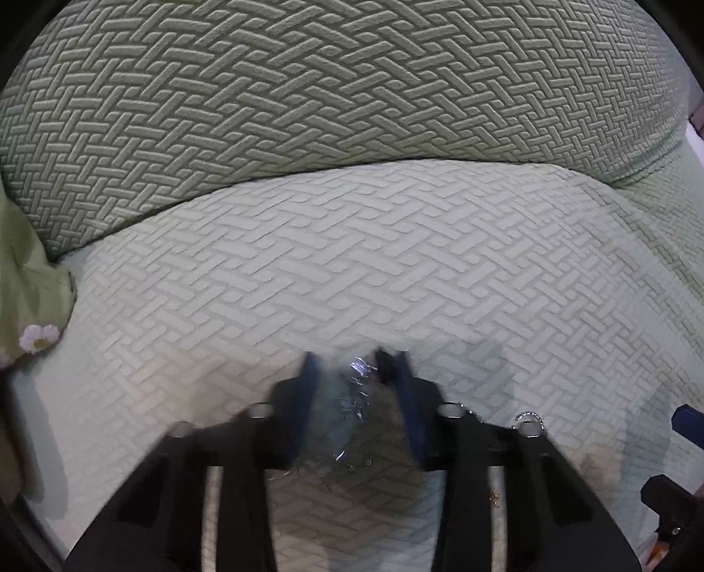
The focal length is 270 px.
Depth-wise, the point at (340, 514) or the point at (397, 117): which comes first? The point at (340, 514)
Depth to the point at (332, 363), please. 11.8 cm
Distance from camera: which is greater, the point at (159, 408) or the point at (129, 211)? The point at (129, 211)
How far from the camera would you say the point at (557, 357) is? 11.9 cm
